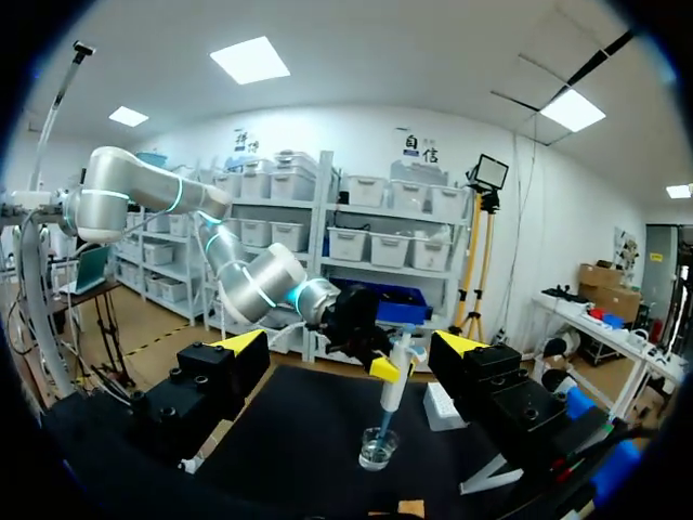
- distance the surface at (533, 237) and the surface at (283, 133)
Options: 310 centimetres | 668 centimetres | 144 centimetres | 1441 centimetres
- 310 centimetres
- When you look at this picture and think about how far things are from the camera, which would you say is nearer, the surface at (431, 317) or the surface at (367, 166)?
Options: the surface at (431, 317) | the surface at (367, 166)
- the surface at (431, 317)
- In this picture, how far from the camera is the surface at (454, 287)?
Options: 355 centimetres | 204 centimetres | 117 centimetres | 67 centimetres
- 204 centimetres
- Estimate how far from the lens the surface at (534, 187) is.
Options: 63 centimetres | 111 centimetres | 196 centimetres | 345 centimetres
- 196 centimetres
